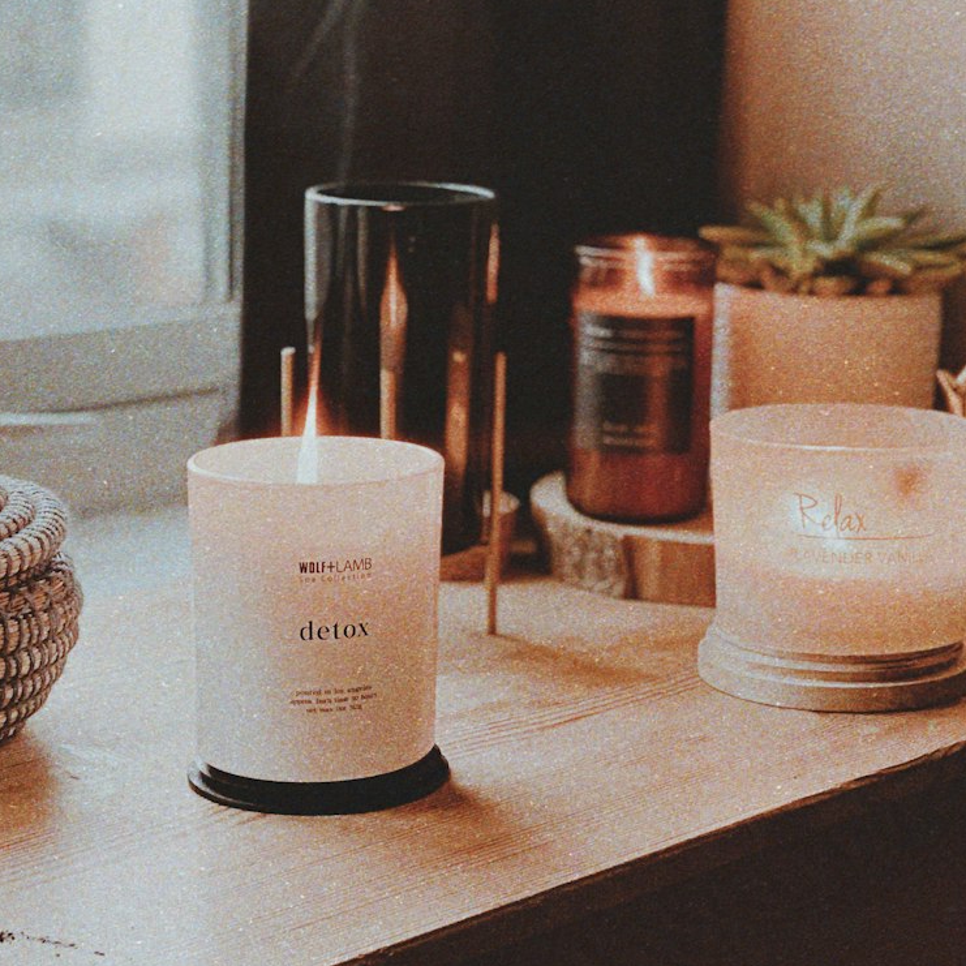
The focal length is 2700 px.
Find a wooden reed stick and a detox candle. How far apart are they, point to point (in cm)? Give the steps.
Wooden reed stick: at (496, 497), depth ≈ 94.0 cm
Detox candle: at (316, 622), depth ≈ 80.3 cm
Difference in the image plane ≈ 5.6 cm
Depth difference = 94.0 - 80.3 = 13.7 cm
Distance = √(difference in the image plane² + depth difference²) = √(5.6² + 13.7²) = 14.8 cm
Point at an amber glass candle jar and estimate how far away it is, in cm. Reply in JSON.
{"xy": [640, 377], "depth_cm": 100.9}
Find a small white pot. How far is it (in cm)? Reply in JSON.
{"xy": [823, 348], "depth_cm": 102.2}
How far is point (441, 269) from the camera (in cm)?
96.0
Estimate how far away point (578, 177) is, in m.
1.135
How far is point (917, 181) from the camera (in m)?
1.116
